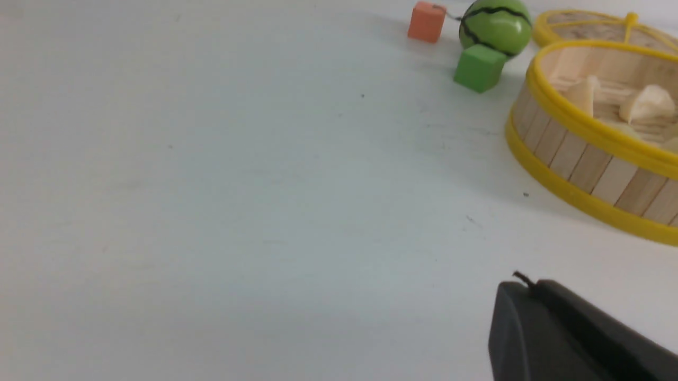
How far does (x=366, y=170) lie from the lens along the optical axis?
0.357m

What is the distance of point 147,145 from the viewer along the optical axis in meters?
0.344

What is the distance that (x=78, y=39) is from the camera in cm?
45.7

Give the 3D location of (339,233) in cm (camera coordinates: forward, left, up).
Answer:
(30.0, 0.2, -2.3)

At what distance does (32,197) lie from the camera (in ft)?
0.946

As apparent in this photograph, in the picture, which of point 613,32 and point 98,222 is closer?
point 98,222

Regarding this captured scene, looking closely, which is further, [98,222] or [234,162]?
[234,162]

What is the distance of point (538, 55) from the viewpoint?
0.411m

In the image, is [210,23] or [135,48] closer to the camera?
[135,48]

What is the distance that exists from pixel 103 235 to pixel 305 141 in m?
0.162

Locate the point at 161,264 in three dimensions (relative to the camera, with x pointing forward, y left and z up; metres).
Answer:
(0.261, 0.099, -0.037)

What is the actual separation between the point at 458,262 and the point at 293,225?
0.344ft

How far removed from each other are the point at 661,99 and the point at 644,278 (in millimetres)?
196

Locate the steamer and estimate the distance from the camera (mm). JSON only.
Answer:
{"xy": [577, 158], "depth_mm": 338}

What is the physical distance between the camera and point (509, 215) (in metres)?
0.337

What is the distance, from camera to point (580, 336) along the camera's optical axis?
93mm

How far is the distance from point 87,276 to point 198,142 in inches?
5.39

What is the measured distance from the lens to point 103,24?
0.493 metres
